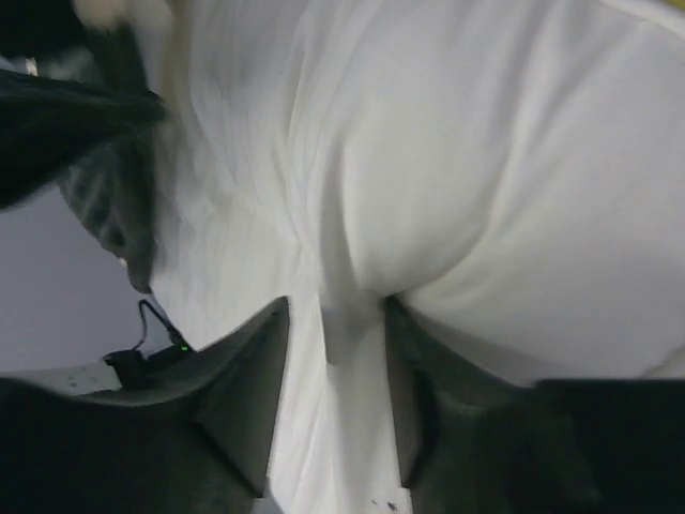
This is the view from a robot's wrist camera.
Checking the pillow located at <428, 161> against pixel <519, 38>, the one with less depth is pixel <519, 38>.
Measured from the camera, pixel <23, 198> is 15.8 centimetres away.
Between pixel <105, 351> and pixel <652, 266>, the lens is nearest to pixel <652, 266>.
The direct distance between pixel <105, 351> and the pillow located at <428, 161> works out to 98.4 centimetres.
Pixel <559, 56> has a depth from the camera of 9.0 centimetres.
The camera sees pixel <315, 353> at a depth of 20.9 centimetres.
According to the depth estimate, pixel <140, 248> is 36.3 centimetres from the camera.
